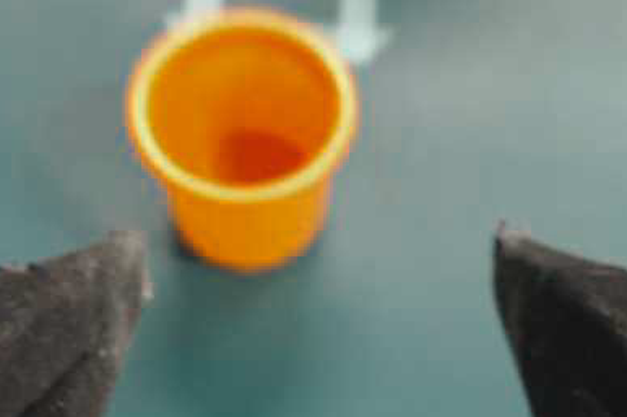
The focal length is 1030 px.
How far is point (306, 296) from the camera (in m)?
0.307
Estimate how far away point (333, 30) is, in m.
0.355
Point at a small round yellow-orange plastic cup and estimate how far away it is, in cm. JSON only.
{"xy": [242, 109], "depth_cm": 30.4}
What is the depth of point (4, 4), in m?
0.354
